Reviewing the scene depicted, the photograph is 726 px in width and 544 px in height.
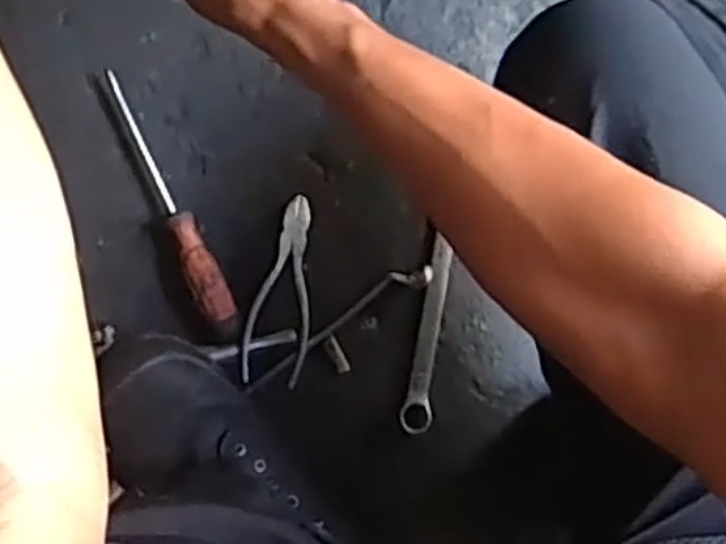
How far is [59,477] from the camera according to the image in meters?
0.256

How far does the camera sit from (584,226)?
36.8 cm

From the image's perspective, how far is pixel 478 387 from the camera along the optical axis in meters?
0.765

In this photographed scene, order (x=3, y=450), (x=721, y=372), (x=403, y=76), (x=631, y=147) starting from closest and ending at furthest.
(x=3, y=450), (x=721, y=372), (x=403, y=76), (x=631, y=147)

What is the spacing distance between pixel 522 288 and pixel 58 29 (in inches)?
18.84

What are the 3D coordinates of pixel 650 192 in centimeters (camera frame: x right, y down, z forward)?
(11.9, -3.3, 36.7)

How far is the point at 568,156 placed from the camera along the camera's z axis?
0.384 meters

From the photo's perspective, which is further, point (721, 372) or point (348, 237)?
point (348, 237)

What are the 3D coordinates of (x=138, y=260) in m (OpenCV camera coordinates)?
(-0.186, -0.009, 0.730)

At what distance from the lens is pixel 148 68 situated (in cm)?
70.4

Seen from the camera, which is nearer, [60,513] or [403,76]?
[60,513]

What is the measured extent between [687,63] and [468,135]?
0.532ft

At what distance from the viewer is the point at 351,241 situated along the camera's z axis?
0.732 metres

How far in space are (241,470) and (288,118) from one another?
0.285 metres

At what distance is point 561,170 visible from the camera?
0.382 metres

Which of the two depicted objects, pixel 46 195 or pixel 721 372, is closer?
pixel 46 195

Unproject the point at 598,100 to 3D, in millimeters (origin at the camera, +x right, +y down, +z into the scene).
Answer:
(130, -95, 489)

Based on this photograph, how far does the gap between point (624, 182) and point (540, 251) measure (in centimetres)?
4.5

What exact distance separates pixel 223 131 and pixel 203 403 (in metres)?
0.221

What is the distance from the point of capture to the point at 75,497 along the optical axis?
0.258 meters

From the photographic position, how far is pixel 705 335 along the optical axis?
32.6cm

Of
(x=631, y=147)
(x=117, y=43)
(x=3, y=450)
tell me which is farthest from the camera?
(x=117, y=43)

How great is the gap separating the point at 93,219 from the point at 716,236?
1.693ft
